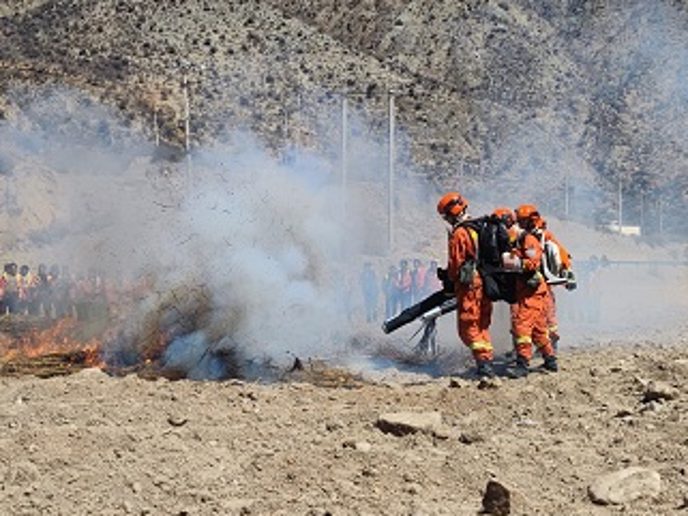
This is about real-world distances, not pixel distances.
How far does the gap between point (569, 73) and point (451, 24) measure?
30.2ft

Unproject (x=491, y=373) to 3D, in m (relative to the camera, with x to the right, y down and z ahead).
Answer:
(1.19, 0.93, 7.87)

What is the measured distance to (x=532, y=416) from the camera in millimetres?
5932

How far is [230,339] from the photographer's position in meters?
8.81

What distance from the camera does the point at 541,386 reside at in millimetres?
6978

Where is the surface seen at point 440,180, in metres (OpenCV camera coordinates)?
(4.66, -3.72, 47.11)

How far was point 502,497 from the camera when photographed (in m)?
4.26

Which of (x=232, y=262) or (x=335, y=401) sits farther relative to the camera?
(x=232, y=262)

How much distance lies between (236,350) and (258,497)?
418 centimetres

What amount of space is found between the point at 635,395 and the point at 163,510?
3469 mm

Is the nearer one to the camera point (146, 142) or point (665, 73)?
point (146, 142)

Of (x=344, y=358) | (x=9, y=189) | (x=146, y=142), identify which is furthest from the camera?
(x=146, y=142)

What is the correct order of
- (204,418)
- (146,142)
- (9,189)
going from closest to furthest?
(204,418)
(9,189)
(146,142)

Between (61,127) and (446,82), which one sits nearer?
(61,127)

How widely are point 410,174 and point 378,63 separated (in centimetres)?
1679

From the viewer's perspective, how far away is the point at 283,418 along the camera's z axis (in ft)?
19.4

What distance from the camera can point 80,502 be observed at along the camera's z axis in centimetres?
450

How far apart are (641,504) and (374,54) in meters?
62.6

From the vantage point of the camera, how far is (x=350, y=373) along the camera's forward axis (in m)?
8.40

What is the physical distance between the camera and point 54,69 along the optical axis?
50613 millimetres

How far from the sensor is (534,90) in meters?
62.6

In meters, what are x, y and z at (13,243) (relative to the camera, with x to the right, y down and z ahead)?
(-9.92, -0.45, 29.85)

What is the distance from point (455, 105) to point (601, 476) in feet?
174
